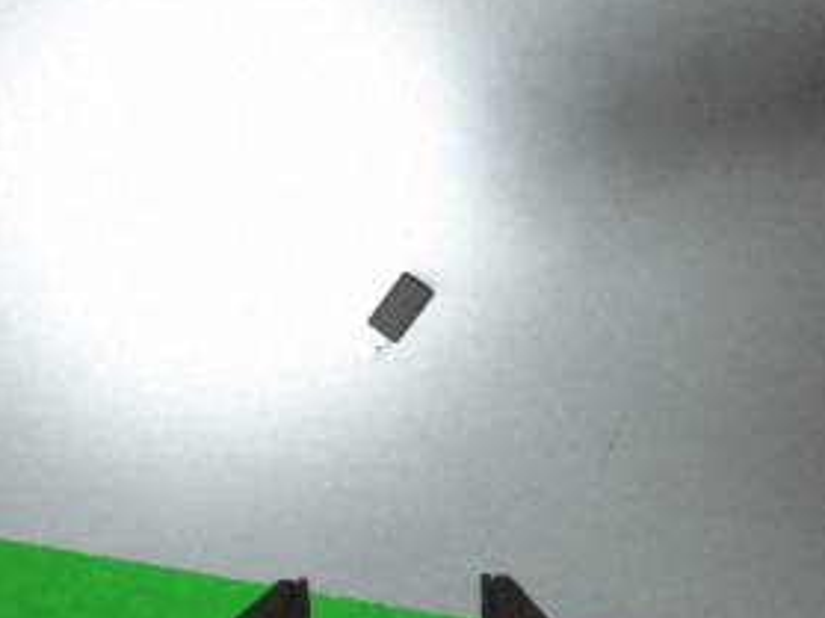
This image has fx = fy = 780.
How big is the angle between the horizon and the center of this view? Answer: 72 degrees
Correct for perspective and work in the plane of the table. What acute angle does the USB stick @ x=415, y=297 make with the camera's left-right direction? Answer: 54 degrees
